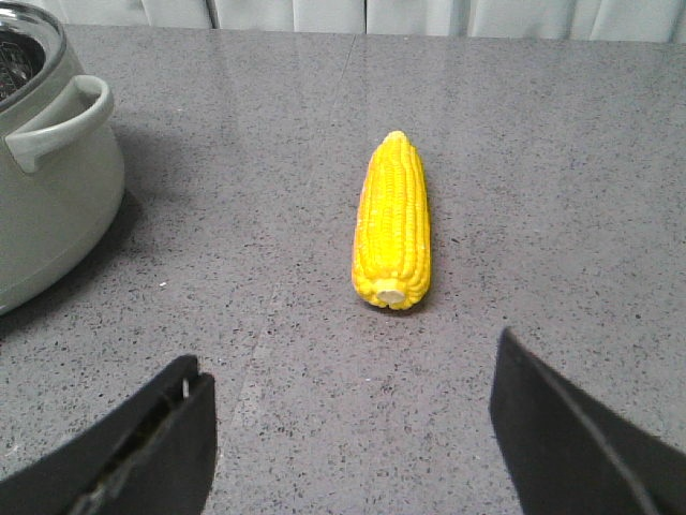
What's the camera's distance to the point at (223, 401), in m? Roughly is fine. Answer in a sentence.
From the lens, the point at (223, 401) is about 0.31 m away.
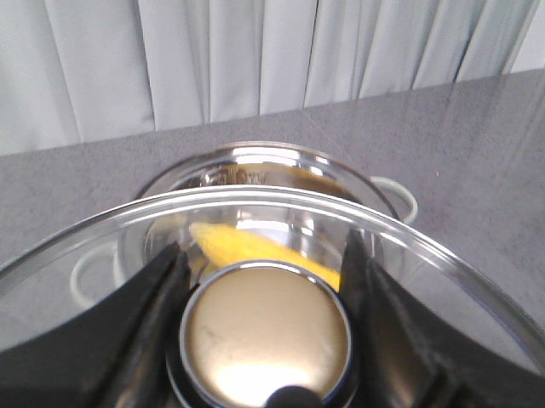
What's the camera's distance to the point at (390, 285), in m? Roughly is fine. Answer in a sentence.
From the lens, the point at (390, 285) is about 0.09 m away.
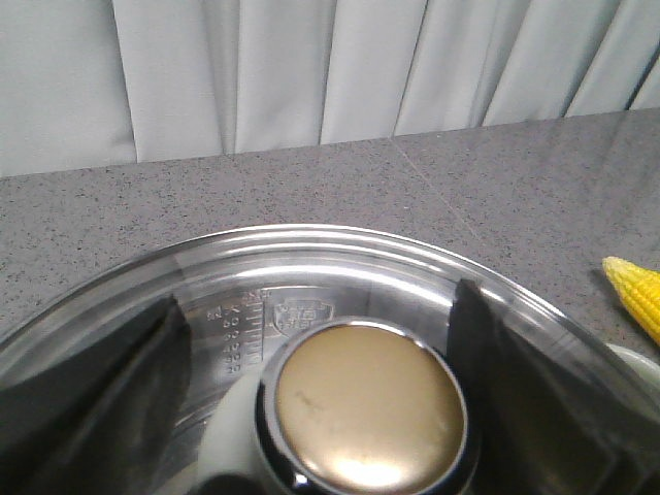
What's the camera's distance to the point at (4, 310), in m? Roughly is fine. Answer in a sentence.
From the lens, the point at (4, 310) is about 0.34 m away.
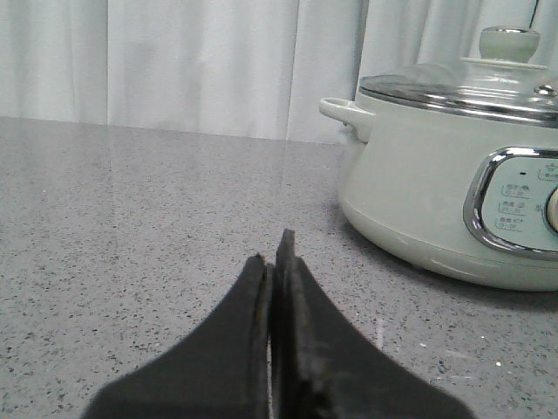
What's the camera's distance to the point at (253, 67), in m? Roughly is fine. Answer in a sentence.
From the lens, the point at (253, 67) is about 0.74 m away.
